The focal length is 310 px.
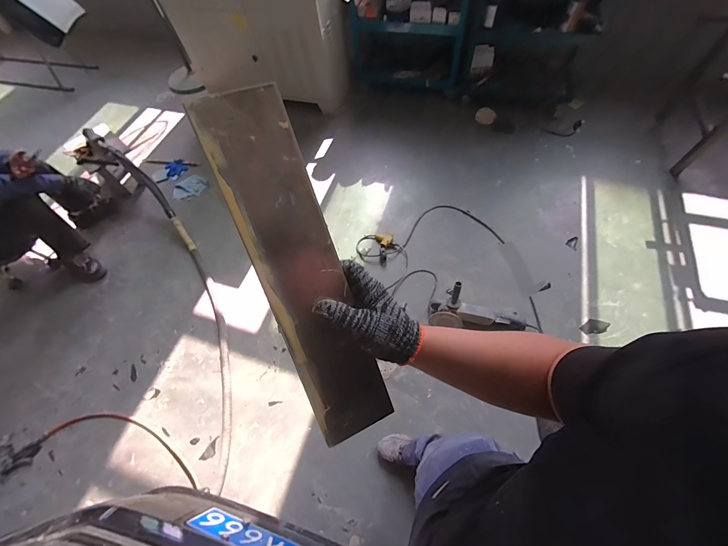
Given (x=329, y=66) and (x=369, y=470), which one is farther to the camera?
(x=329, y=66)

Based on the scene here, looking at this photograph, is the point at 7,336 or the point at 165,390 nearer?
the point at 165,390

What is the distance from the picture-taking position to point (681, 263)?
1396 mm

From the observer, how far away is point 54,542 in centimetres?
64.6

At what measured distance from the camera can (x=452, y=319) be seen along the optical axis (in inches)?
52.13

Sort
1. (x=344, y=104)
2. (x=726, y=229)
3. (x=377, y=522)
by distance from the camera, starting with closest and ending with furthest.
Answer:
(x=377, y=522)
(x=726, y=229)
(x=344, y=104)

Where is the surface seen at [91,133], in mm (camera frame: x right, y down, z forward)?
(-1513, -772, 1708)

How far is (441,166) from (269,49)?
131.9cm

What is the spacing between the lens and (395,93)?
221.4 centimetres

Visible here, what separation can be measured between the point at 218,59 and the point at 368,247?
181.8 cm

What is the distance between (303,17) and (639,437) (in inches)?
92.07

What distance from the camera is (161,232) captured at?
173.2 cm

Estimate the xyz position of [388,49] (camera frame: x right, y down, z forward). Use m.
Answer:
(0.164, -1.484, 2.045)

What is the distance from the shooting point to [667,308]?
1.331 meters

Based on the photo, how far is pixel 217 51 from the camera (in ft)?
7.025

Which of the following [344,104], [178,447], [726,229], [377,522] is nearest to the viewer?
[377,522]

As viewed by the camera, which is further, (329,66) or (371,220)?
(329,66)

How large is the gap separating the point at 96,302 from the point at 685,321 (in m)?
2.764

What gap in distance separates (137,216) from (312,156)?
1.116m

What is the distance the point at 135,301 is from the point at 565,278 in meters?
2.132

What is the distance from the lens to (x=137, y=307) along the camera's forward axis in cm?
155.1

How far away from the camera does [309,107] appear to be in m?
2.157

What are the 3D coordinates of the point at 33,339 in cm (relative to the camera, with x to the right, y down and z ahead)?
(-161.1, 32.1, 149.9)
